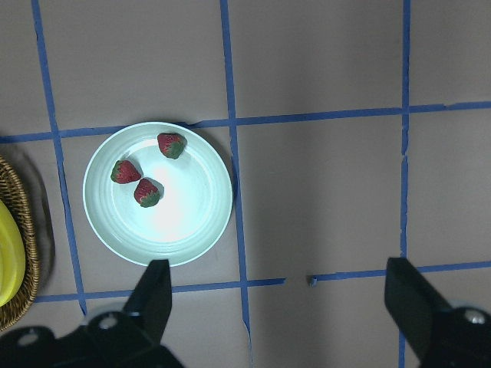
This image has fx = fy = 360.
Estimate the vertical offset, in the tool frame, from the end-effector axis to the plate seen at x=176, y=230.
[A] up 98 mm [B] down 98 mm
[B]
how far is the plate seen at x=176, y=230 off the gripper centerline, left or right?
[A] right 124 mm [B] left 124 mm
[B]
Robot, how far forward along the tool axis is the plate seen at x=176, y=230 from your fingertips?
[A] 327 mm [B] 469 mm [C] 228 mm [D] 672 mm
[A]
